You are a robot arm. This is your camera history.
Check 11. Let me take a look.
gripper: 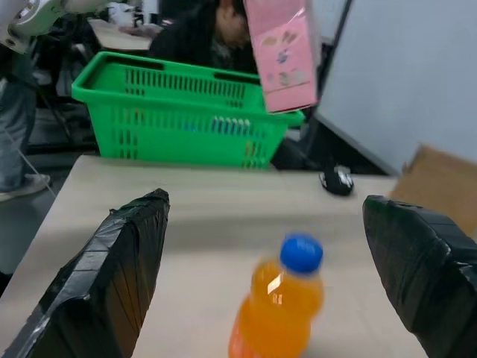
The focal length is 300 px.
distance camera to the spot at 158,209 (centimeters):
9
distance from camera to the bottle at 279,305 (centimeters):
20
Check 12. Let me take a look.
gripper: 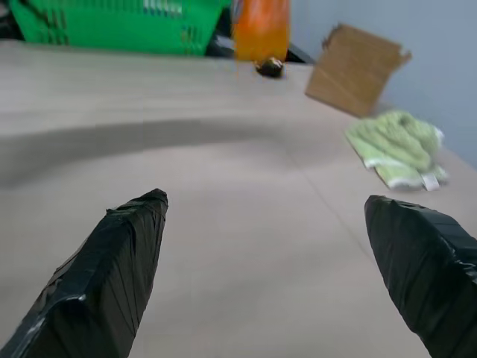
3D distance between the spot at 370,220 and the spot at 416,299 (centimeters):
3
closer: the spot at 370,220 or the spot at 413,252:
spot at 413,252
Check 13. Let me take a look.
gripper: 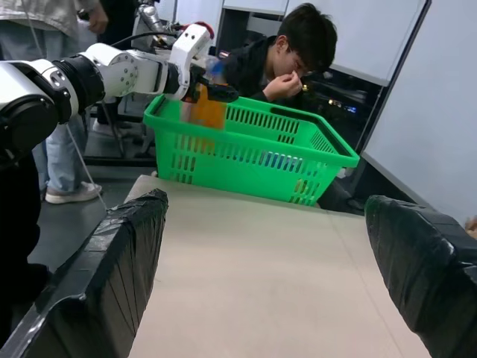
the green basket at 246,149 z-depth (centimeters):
54
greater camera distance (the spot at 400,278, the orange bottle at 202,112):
orange bottle at 202,112
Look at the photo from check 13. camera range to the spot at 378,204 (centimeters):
10
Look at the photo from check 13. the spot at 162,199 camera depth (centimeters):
10
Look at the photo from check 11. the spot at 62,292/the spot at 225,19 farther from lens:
spot at 225,19
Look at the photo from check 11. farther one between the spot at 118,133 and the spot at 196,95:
spot at 196,95
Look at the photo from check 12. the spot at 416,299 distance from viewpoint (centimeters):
7
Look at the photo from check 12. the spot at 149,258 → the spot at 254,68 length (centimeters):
63
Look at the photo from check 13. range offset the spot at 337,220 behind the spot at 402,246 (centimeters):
50
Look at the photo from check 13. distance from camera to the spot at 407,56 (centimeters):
102
